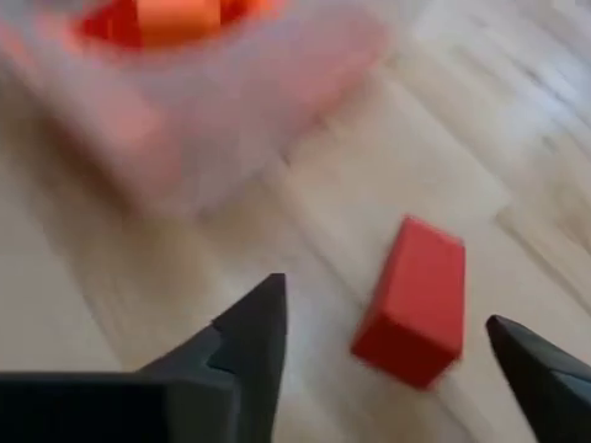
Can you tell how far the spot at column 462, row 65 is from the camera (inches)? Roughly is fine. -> Roughly 9 in.
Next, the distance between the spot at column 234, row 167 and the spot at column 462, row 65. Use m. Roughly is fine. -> Roughly 0.15 m.
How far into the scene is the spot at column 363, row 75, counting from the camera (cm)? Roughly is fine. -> Roughly 21 cm.
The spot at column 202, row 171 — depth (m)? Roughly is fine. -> Roughly 0.16 m.
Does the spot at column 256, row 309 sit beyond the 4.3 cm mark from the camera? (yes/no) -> Yes.
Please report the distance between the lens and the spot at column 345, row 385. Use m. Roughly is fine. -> Roughly 0.13 m.
